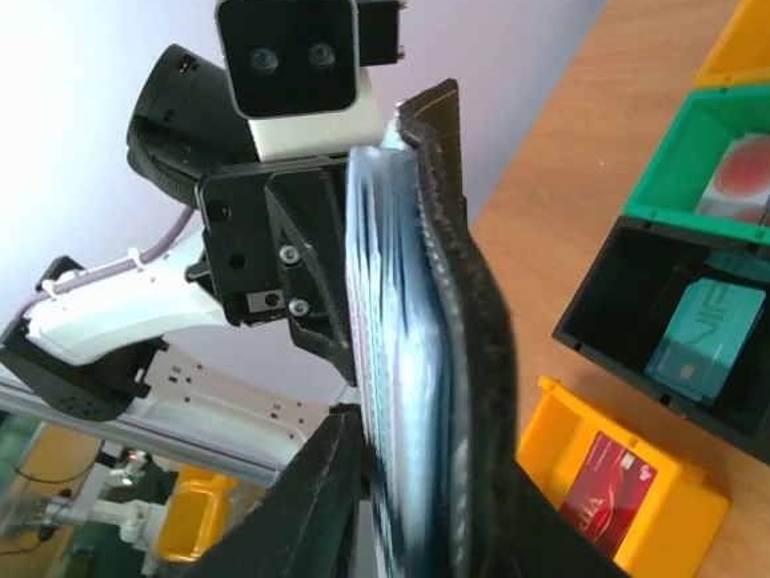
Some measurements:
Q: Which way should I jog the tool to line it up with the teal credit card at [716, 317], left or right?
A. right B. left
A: A
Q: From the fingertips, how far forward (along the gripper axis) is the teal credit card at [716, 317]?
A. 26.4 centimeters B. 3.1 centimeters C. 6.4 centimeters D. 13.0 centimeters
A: A
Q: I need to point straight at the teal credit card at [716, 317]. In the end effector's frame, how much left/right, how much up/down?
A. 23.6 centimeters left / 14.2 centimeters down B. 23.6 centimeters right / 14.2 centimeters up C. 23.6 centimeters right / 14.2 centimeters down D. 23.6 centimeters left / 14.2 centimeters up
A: C
